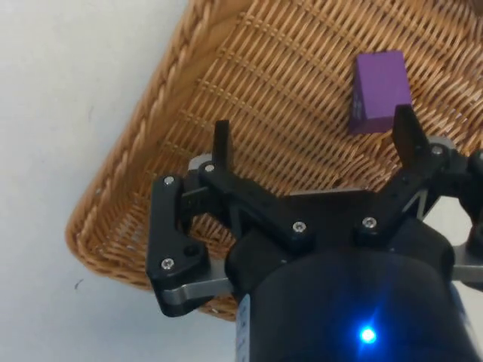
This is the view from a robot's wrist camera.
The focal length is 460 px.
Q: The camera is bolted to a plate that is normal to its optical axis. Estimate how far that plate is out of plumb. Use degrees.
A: 57 degrees
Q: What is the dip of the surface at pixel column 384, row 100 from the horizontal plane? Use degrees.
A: 47 degrees
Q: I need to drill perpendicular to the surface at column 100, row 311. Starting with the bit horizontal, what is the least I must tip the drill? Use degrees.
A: 90 degrees
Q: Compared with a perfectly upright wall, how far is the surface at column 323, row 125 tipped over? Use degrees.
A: 81 degrees
